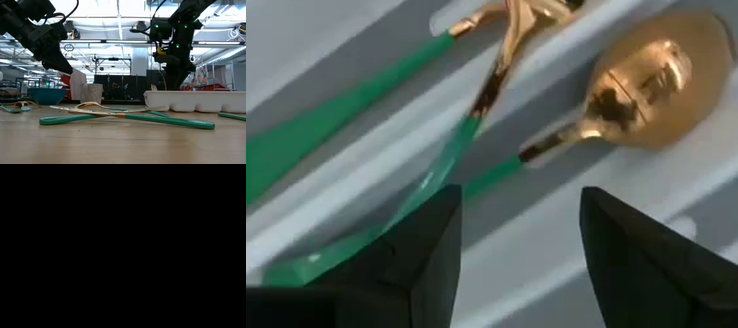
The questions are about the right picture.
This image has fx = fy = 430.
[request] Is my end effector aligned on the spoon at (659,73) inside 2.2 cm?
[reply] No
